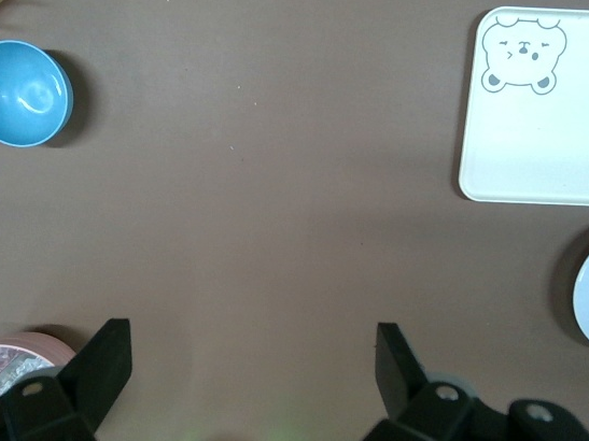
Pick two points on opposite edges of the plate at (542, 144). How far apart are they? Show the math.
Actual size ~ 26.9 cm
Edge pixels: (540, 202), (547, 9)
Size in the image = sqrt((547 - 540)**2 + (202 - 9)**2) = 193 px
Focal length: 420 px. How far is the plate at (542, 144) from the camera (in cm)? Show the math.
Distance from the camera = focal length * actual size / size in the image = 420 * 26.9 / 193 = 58.5 cm
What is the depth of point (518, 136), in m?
0.592
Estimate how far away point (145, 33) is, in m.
0.568
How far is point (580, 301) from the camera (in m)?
0.611
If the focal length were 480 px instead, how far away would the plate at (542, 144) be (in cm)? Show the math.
Distance from the camera = focal length * actual size / size in the image = 480 * 26.9 / 193 = 66.9 cm
